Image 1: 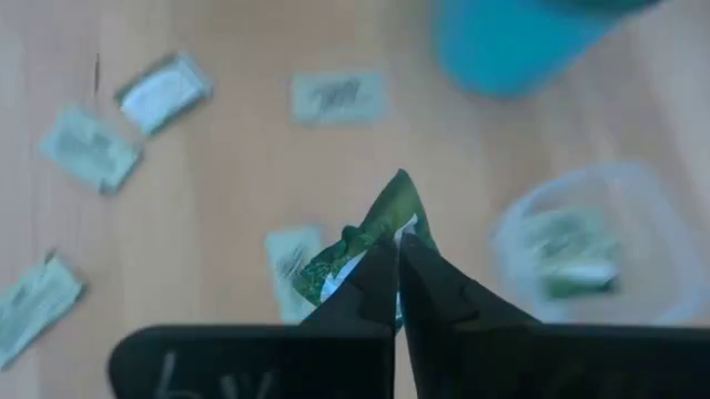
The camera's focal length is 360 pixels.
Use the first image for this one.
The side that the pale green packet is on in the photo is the left.
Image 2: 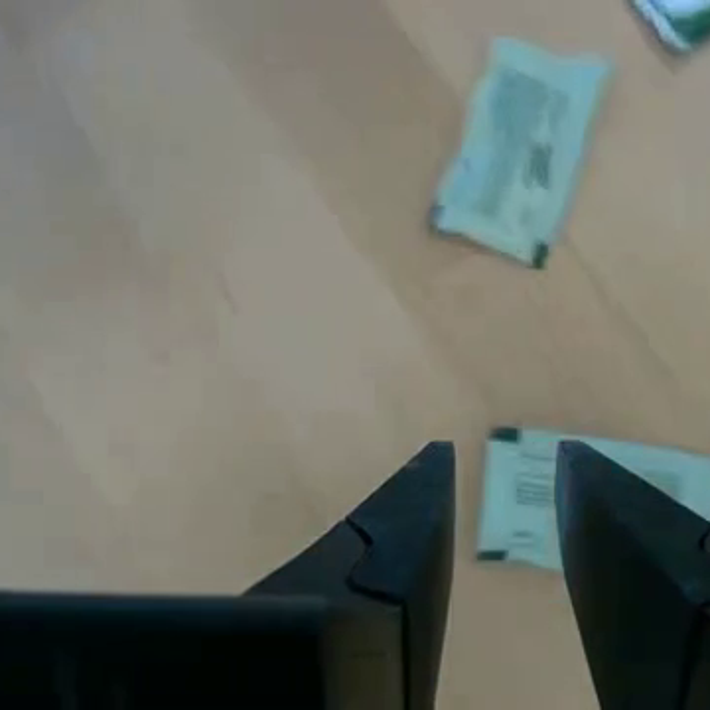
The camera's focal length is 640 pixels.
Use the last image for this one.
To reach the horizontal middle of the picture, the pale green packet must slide left.
